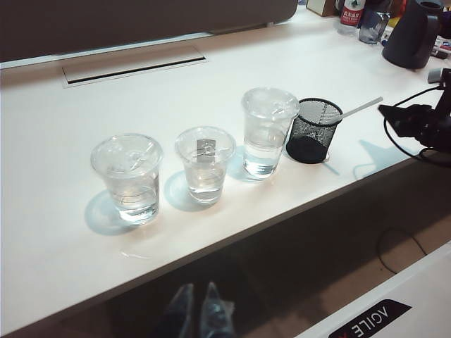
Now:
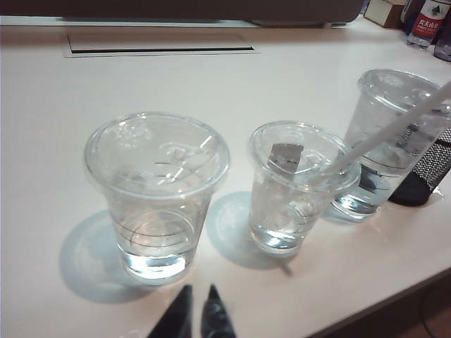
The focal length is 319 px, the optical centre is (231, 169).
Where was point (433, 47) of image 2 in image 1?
[358, 32]
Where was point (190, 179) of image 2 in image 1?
[144, 165]
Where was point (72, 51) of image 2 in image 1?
[68, 82]
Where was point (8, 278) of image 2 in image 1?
[59, 229]
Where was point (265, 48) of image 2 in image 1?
[216, 56]
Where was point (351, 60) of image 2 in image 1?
[284, 56]
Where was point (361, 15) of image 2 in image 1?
[303, 7]
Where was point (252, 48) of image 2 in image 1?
[204, 57]
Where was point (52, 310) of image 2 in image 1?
[85, 241]
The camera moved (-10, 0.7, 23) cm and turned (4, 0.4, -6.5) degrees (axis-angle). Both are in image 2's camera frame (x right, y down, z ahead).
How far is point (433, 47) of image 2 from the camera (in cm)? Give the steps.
In image 1: (358, 32)
Lens distortion: small
With the camera's turn undone = (358, 32) rotated by (-4, -0.4, 6.5) degrees = (365, 72)
Disparity in x = 365 − 433 = -68 px
Pixels from centre = 365 − 231 = 134 px
Depth = (focal length × move right − pixels from centre × move ahead) ÷ disparity = (319 × (-10) − 134 × 23) ÷ (-68) = (-3190 − 3082) ÷ (-68) = -6272 ÷ (-68) = 92.2 cm
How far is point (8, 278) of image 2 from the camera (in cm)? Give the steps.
In image 1: (59, 229)
Lens distortion: small
With the camera's turn undone = (59, 229) rotated by (-4, -0.4, 6.5) degrees = (47, 232)
Disparity in y = 232 − 278 = -46 px
Pixels from centre = 232 − 169 = 63 px
Depth = (focal length × move down − pixels from centre × move ahead) ÷ disparity = (319 × 0.7 − 63 × 23) ÷ (-46) = (223.3 − 1449) ÷ (-46) = -1225.7 ÷ (-46) = 26.6 cm
